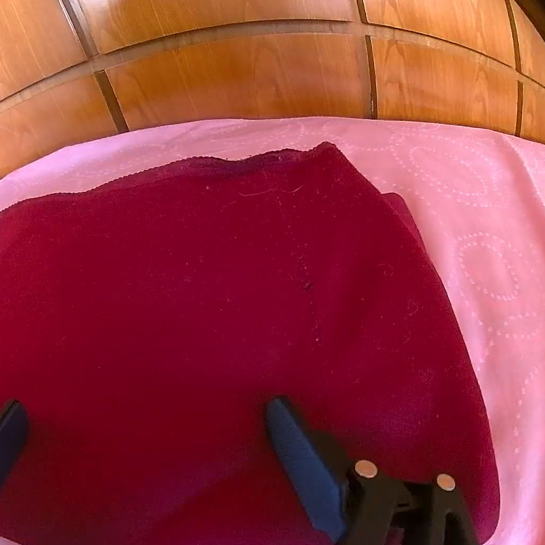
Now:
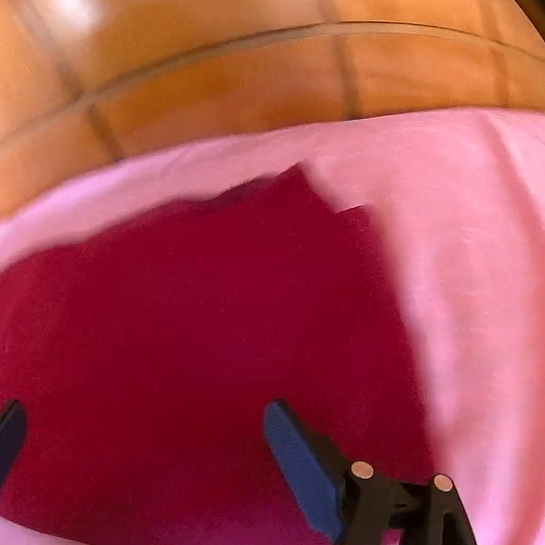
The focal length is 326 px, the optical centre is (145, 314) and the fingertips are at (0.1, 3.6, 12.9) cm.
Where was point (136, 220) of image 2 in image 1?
[144, 181]
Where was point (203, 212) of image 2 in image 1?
[224, 176]
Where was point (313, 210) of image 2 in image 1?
[344, 188]
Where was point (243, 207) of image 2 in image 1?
[269, 175]
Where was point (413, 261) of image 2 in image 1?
[442, 257]
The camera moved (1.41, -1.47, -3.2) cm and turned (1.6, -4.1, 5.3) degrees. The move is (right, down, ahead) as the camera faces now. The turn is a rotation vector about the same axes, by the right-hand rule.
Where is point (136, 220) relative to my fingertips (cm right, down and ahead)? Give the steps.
Same point in image 1: (144, 181)
Lens distortion: too large to triangulate
Depth by eye ≈ 27.7 cm
Right of the camera ≈ -0.8 cm
Down from the camera ≈ -8.2 cm
Offset = (right, down, depth) - fingertips = (-0.8, -8.2, 27.7) - (0.1, 3.6, 12.9) = (-0.9, -11.8, 14.8) cm
Between the fingers? no
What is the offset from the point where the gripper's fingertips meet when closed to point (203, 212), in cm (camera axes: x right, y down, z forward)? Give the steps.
Same point in image 1: (224, 176)
Lens distortion: too large to triangulate
Depth by eye ≈ 24.5 cm
Right of the camera ≈ 4.6 cm
Down from the camera ≈ -8.0 cm
Offset = (right, down, depth) - fingertips = (4.6, -8.0, 24.5) - (0.1, 3.6, 12.9) = (4.5, -11.6, 11.6) cm
Between the fingers? no
